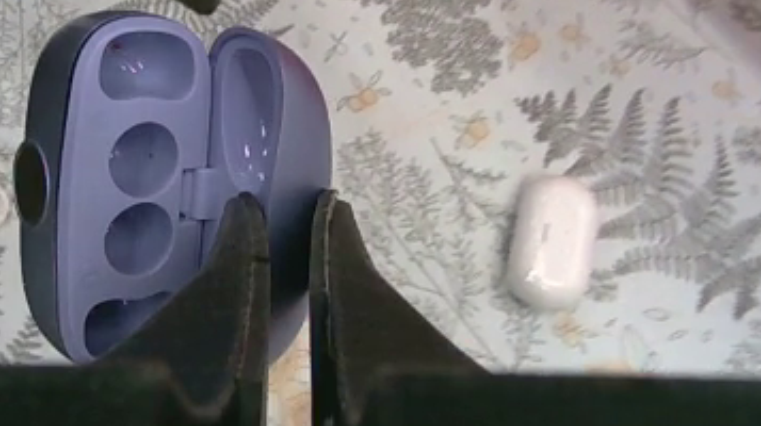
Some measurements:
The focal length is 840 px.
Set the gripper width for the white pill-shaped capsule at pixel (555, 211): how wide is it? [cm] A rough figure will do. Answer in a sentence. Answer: From the image, the width of the white pill-shaped capsule at pixel (555, 211) is estimated at 4 centimeters.
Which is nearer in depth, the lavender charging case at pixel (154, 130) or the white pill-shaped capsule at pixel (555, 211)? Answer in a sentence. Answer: Weighing the lavender charging case at pixel (154, 130) against the white pill-shaped capsule at pixel (555, 211) for camera distance, the nearer is the lavender charging case.
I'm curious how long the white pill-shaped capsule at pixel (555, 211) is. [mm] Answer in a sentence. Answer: Measured end to end, the white pill-shaped capsule at pixel (555, 211) is approximately 66 millimeters.
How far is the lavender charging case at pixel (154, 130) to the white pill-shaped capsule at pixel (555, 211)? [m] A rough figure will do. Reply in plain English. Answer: Straight-line distance, the lavender charging case at pixel (154, 130) to the white pill-shaped capsule at pixel (555, 211): 0.31 meters.
